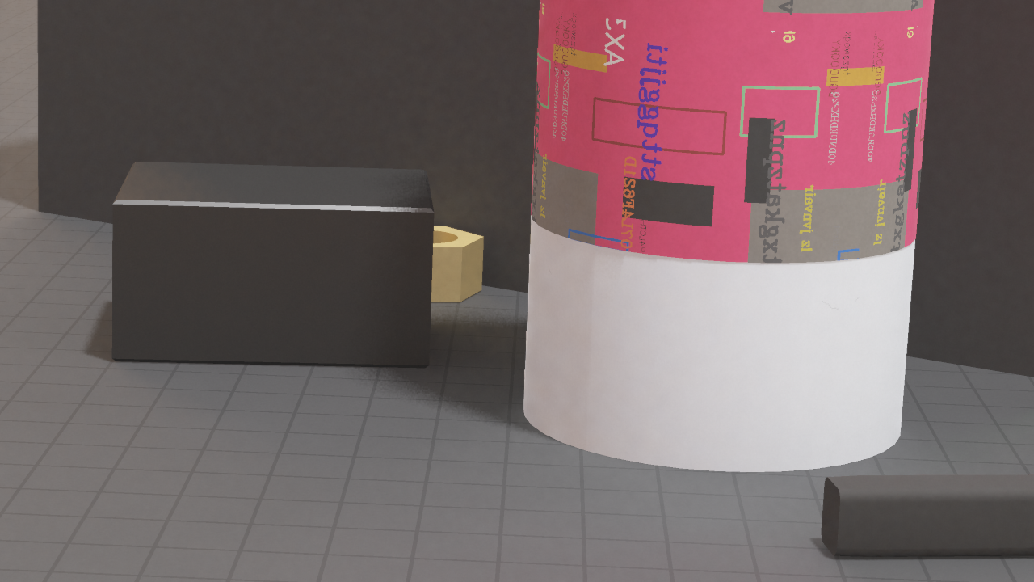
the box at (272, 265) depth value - 20.2 inches
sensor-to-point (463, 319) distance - 22.3 inches
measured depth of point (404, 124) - 23.9 inches
